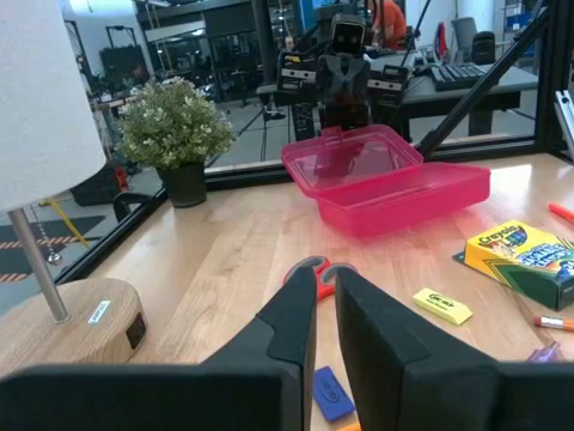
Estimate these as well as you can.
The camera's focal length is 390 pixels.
proximity winner the spot at pixel 44,226 vs the spot at pixel 78,125: spot at pixel 78,125
depth reading for the spot at pixel 452,265 (millimetres): 407
viewer distance to the spot at pixel 551,70 (millimetres): 635
the spot at pixel 548,323 depth (millimetres): 303
